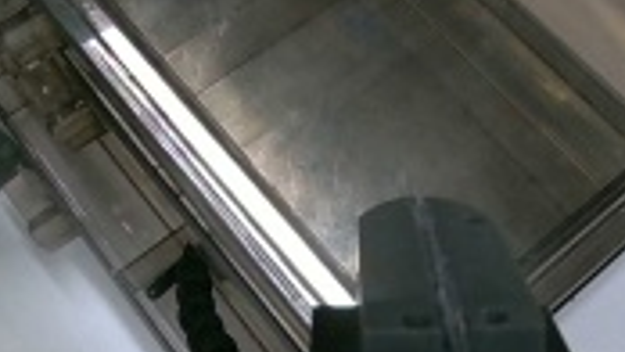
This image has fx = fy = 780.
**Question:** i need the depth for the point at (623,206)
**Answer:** 120 millimetres

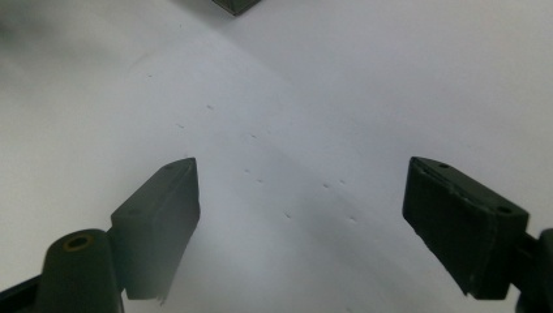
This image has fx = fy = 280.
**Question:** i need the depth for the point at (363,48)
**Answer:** 201 millimetres

